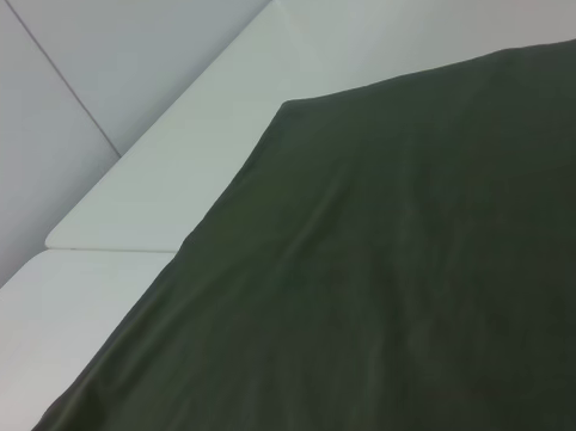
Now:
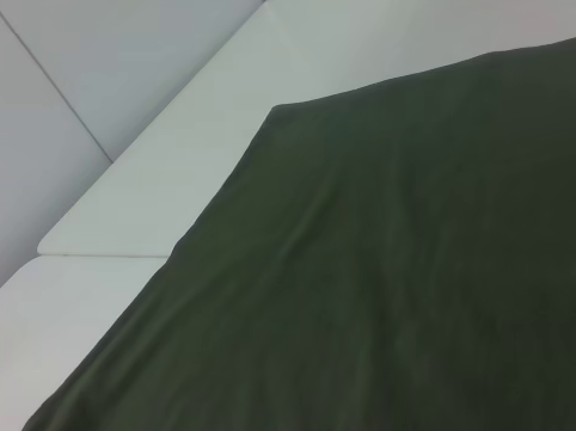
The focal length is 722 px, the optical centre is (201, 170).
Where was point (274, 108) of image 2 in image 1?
[284, 103]
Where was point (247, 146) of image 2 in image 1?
[257, 142]
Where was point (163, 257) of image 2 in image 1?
[171, 252]
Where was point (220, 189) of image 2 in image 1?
[229, 184]
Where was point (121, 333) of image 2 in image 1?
[129, 328]
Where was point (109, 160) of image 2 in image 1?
[117, 154]
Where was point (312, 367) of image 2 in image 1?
[323, 364]
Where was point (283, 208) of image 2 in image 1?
[294, 204]
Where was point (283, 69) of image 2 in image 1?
[293, 65]
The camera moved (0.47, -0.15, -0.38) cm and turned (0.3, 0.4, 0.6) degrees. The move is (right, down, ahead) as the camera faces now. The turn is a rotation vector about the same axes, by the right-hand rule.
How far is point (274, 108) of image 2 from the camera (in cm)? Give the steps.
Match in image 1: (284, 103)
Lens distortion: small
With the camera's turn undone = (284, 103) rotated by (-0.3, -0.4, -0.6) degrees = (278, 106)
Parallax in x = 278 − 274 = 4 px, too small to triangulate
Depth ≈ 80.2 cm
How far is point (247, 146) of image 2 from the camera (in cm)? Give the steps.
Match in image 1: (257, 142)
Lens distortion: small
With the camera's turn undone = (257, 142) rotated by (-0.3, -0.4, -0.6) degrees = (252, 145)
Parallax in x = 252 − 247 = 5 px, too small to triangulate
Depth ≈ 76.0 cm
